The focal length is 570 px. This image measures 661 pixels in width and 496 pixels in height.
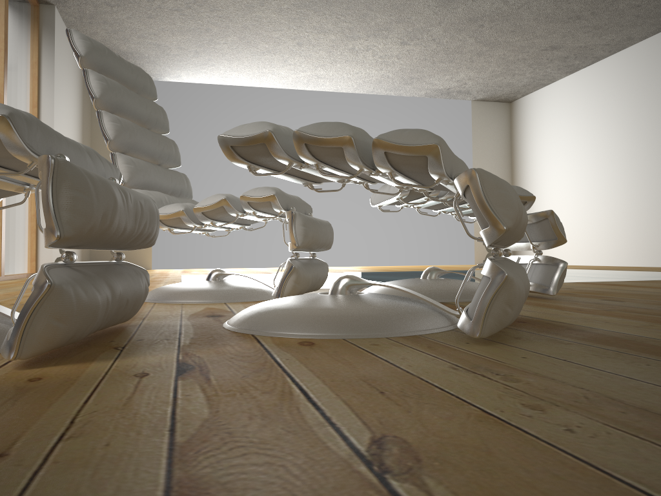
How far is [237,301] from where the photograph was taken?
76.1 inches

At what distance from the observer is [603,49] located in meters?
6.46

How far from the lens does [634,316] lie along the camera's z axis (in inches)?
54.6

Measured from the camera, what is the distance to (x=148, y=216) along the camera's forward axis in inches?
46.3

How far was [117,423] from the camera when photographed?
53 centimetres

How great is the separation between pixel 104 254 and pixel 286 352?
684 centimetres

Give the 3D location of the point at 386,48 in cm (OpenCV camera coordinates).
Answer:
(62, -203, 637)

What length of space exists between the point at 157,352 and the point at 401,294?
112cm

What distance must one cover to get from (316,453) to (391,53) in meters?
6.49

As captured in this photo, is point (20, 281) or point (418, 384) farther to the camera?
point (20, 281)

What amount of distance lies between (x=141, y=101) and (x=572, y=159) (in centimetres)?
637

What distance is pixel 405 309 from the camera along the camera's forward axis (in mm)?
1179

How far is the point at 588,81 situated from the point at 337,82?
3.14 m

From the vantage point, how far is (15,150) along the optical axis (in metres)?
0.85

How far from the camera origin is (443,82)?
25.1ft

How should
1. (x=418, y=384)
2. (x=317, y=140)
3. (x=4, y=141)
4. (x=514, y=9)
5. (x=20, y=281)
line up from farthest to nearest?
(x=514, y=9)
(x=20, y=281)
(x=317, y=140)
(x=4, y=141)
(x=418, y=384)

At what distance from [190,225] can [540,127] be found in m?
7.04

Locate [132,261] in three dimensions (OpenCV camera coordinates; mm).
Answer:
(-2515, 385, 7250)

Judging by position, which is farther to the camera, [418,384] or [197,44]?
[197,44]

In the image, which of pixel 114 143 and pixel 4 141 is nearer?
pixel 4 141

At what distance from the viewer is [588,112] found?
7.04m

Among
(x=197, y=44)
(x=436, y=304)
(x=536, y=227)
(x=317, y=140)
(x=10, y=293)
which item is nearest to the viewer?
(x=317, y=140)

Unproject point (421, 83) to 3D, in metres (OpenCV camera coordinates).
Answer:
(1.23, -1.97, 7.68)
